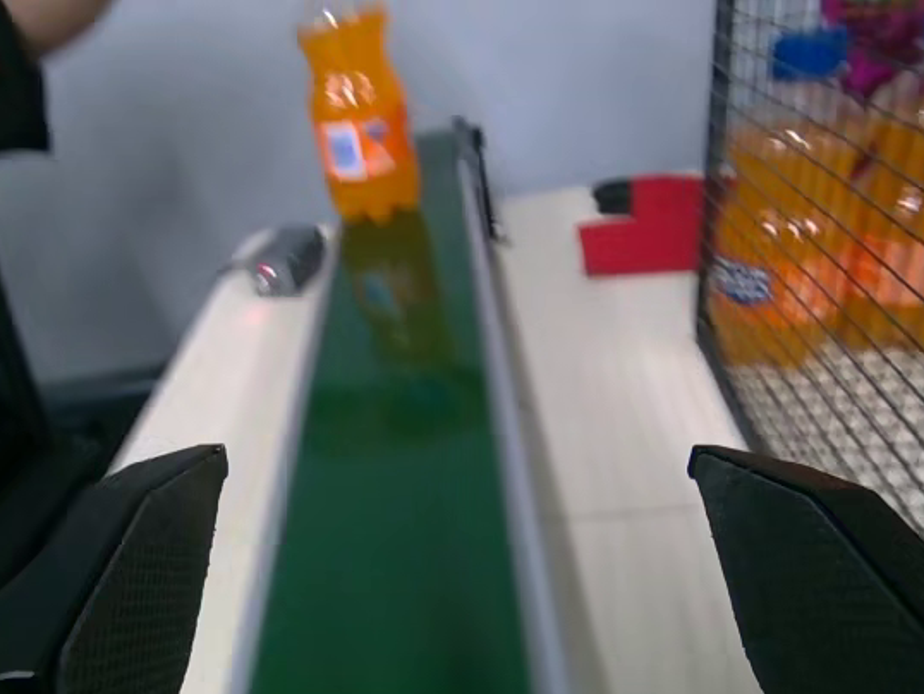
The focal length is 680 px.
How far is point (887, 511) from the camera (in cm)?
7.2
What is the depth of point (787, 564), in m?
0.079
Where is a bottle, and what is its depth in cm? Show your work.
Location: (356, 114)
Edges: (315, 123), (406, 108)
Apparent span = √((406 - 315)² + (123 - 108)²) = 92 px
Physical span ≈ 6.3 cm
Distance from the camera = focal length × physical span / apparent span = 680 × 6.3 / 92 = 46.6 cm
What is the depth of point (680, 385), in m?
0.370
